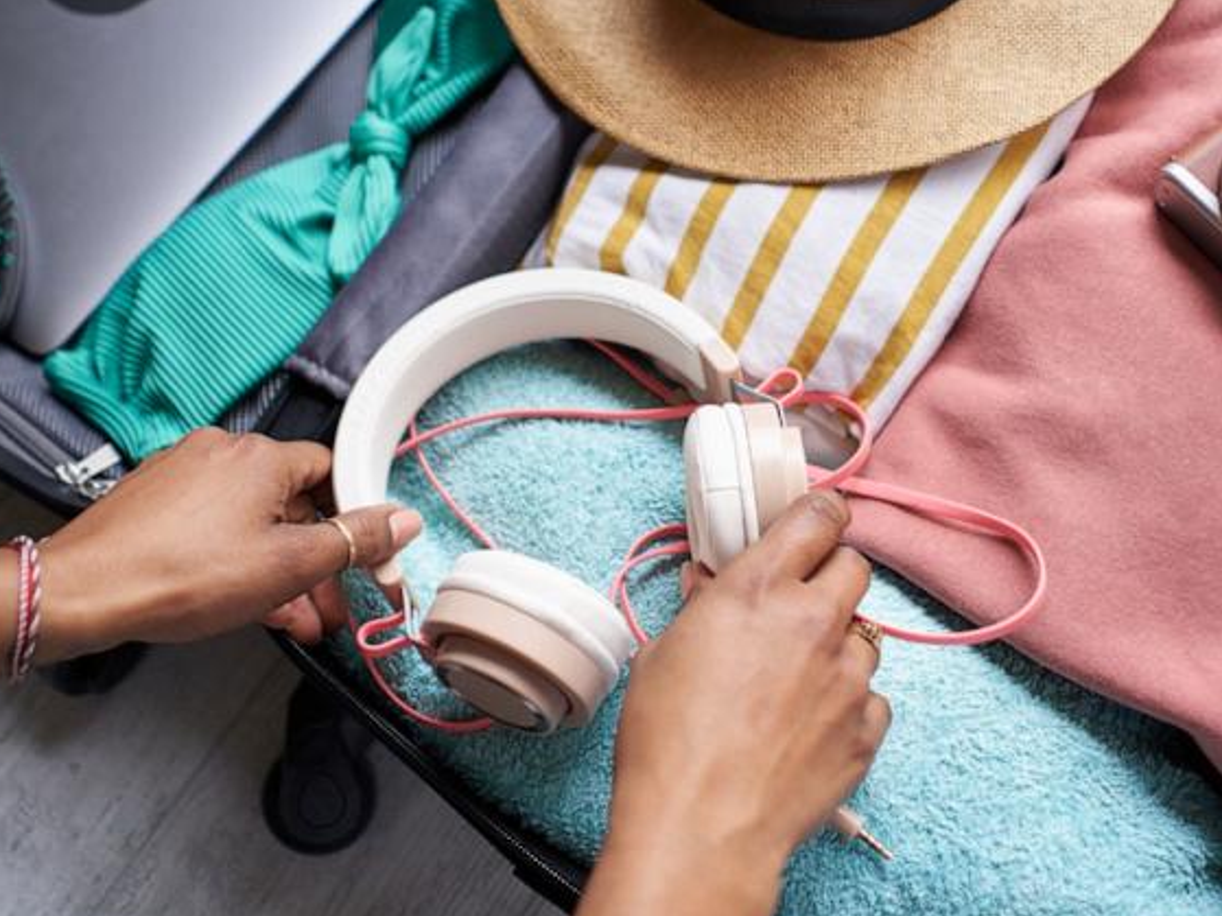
(1) The white over-ear headphones less wide than 40 cm? Answer yes or no.
Solution: Yes.
(2) Please tell me the depth of the headphone ear cup near (525, 641) as seen from the camera.
Solution: 75.1 cm.
(3) the headphone headband how wide
Solution: 14.7 cm.
(4) Work out how far the headphone headband is from the camera's viewpoint.
Solution: 85.4 cm.
(5) How wide is the headphone ear cup near (525, 641), for grasping purposes?
Solution: 7.5 cm.
(6) Camera-to-white over-ear headphones range?
Solution: 75.3 cm.
